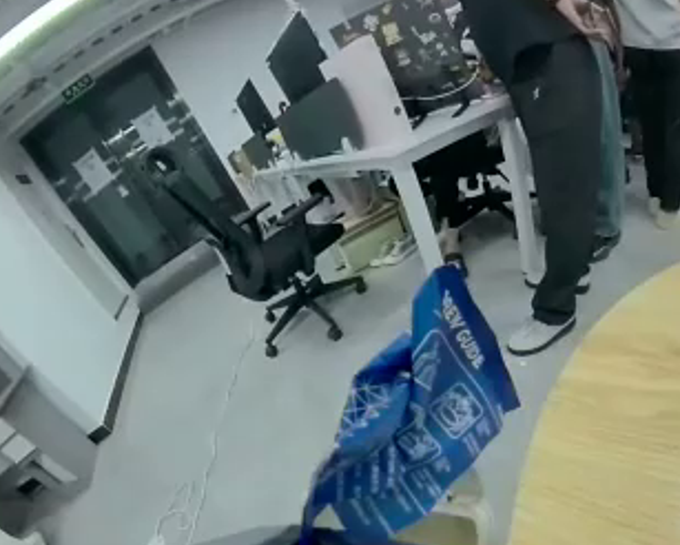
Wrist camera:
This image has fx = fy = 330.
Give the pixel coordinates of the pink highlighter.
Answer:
No pink highlighter in view, so I can't say.
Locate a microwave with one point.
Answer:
There isn't a microwave in this view.
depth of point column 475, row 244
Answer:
6.2 feet
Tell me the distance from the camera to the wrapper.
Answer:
0.3 feet
